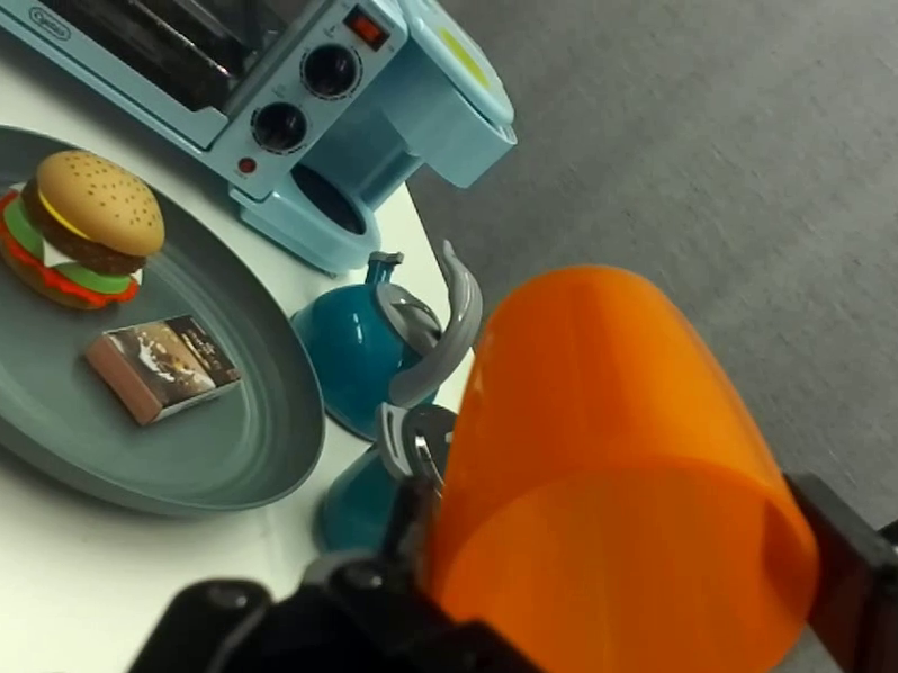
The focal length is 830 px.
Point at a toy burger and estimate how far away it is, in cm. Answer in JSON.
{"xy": [81, 232], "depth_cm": 40.0}
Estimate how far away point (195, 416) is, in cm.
44.6
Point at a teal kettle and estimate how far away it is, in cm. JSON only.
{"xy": [358, 355], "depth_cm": 57.3}
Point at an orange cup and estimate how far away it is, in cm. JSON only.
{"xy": [610, 382], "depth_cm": 15.8}
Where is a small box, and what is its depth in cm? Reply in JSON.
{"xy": [164, 366], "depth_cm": 42.4}
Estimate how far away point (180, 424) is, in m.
0.434
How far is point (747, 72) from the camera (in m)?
1.227
